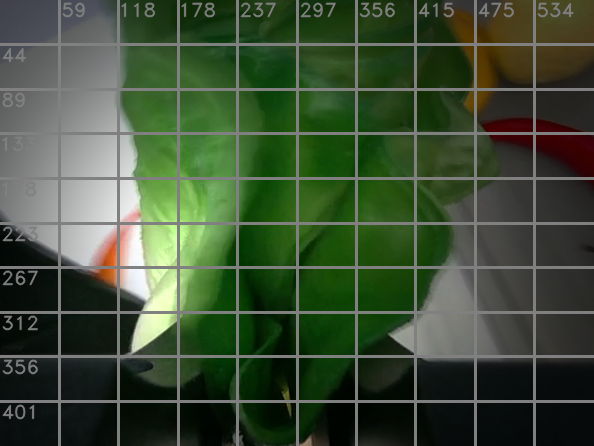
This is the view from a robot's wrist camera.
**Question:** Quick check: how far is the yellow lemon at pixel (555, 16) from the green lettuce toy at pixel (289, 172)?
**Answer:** 301 millimeters

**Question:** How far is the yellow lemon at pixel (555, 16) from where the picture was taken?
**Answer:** 304 millimeters

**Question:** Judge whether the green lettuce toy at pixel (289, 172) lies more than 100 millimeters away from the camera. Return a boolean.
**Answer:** False

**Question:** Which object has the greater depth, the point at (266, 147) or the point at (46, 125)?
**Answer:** The point at (46, 125)

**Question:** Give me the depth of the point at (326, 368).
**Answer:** 74 millimeters

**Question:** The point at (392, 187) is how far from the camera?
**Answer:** 77 millimeters

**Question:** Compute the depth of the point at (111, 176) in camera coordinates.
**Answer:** 512 millimeters

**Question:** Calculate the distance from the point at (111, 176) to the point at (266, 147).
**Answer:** 472 millimeters

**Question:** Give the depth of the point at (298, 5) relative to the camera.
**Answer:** 96 millimeters

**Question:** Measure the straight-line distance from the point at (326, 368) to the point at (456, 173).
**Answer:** 47 millimeters

